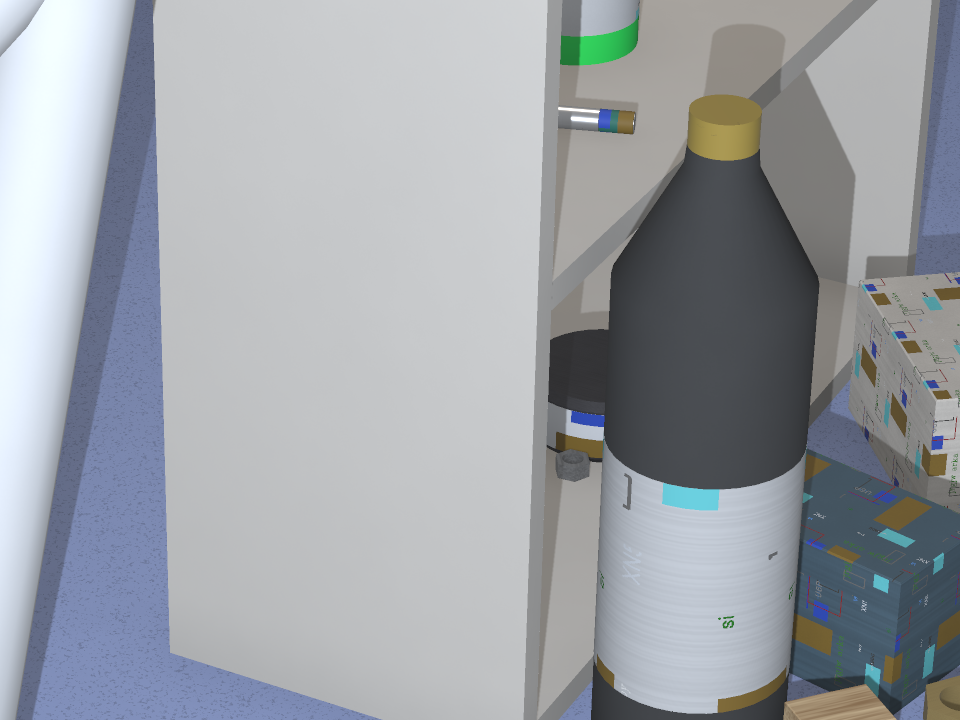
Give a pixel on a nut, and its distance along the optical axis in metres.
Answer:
(572, 465), 1.739 metres

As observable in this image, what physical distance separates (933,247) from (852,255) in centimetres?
9.8

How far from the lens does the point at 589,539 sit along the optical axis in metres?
1.695

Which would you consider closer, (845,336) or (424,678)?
(424,678)

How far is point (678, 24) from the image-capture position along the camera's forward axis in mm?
1687

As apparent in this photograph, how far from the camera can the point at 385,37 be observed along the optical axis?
1.418 metres

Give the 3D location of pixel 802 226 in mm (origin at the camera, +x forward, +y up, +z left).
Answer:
(1931, 74, -179)

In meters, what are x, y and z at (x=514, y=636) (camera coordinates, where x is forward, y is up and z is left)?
(1.525, -0.121, -0.015)

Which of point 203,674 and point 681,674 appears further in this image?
point 203,674

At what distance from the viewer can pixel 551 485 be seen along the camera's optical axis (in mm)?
1738

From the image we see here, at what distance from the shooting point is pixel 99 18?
3.569ft

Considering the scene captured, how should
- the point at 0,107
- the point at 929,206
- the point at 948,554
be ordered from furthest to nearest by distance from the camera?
the point at 929,206 > the point at 948,554 > the point at 0,107

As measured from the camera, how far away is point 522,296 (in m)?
1.443

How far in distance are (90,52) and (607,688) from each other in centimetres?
54.3

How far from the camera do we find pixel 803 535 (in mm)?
1588

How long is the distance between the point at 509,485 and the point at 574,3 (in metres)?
0.262

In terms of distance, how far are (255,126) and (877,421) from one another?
45.8cm

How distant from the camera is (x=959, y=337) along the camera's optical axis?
1.748 metres
